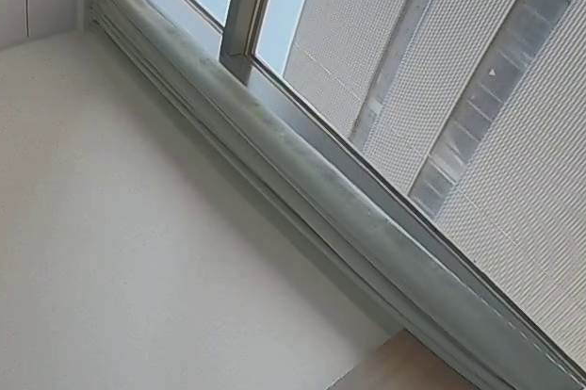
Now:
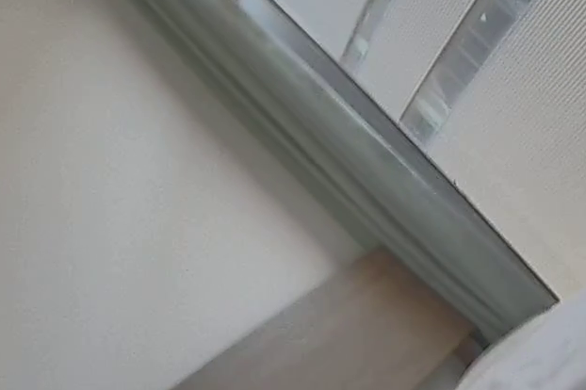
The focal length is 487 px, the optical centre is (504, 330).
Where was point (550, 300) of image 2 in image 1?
[581, 380]
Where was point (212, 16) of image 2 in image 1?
[222, 103]
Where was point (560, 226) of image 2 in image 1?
[584, 303]
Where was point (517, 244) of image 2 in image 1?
[542, 322]
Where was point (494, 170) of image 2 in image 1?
[513, 249]
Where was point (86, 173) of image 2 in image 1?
[104, 271]
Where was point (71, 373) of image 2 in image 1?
out of view
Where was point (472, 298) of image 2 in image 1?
[499, 381]
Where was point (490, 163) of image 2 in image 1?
[509, 242]
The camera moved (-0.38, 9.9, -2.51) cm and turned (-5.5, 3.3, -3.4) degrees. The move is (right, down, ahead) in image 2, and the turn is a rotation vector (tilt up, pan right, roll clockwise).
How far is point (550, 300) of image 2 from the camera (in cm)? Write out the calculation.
Same point in image 1: (581, 380)
Lens distortion: small
Without the rotation = (581, 380) rotated by (5.5, -3.3, 3.4) degrees = (550, 336)
Disparity in y = 336 − 300 = 36 px
Pixels from centre = 336 − 330 = 6 px
Depth = (focal length × move down − pixels from centre × move ahead) ÷ disparity = (487 × 9.9 − 6 × (-2.51)) ÷ 36 = (4821.3 − (-15.06)) ÷ 36 = 4836.36 ÷ 36 = 134.3 cm
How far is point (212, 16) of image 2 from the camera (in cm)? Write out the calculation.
Same point in image 1: (222, 103)
Lens distortion: too large to triangulate
Depth ≈ 122.4 cm
